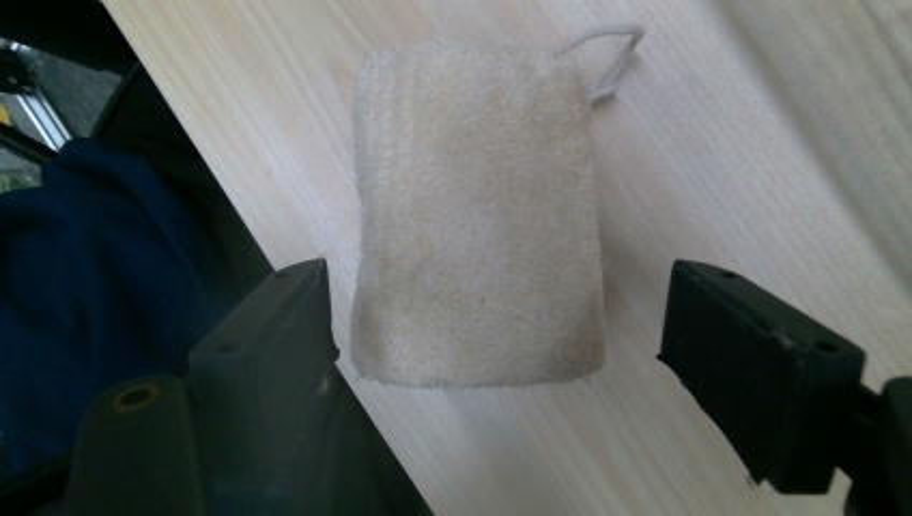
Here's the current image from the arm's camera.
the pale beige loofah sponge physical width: 55 mm
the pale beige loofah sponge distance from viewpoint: 98 mm
